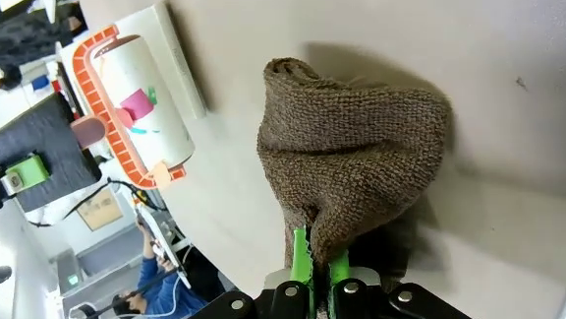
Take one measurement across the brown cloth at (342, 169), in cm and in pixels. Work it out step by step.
Real size ≈ 6.3 cm
Edge pixels: (322, 270), (359, 86)
Apparent size = sqrt((359 - 322)^2 + (270 - 86)^2) = 188 px
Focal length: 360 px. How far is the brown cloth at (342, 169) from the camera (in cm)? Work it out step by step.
Depth = focal length * real size / apparent size = 360 * 6.3 / 188 = 12.1 cm
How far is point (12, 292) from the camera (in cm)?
302.5
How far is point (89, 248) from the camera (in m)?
5.276
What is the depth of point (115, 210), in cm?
283.2
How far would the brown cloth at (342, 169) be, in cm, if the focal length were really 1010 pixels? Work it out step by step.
Depth = focal length * real size / apparent size = 1010 * 6.3 / 188 = 33.8 cm
